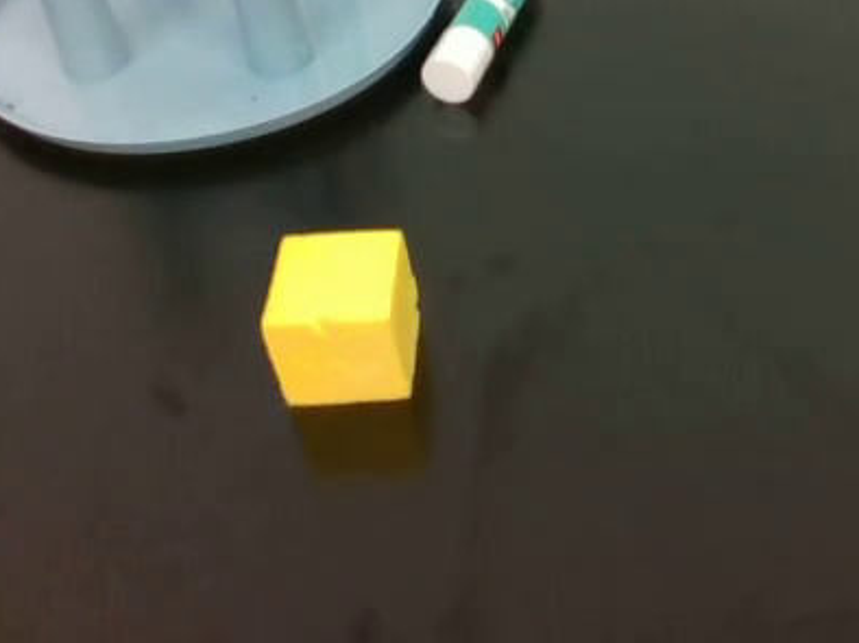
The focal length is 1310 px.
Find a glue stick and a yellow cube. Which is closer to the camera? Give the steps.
Glue stick: at (458, 59), depth: about 45.4 cm
Yellow cube: at (343, 295), depth: about 34.6 cm
Comparison: 34.6 < 45.4
Answer: yellow cube
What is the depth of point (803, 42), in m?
0.477
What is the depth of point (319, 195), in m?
0.427
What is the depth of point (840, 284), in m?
0.387
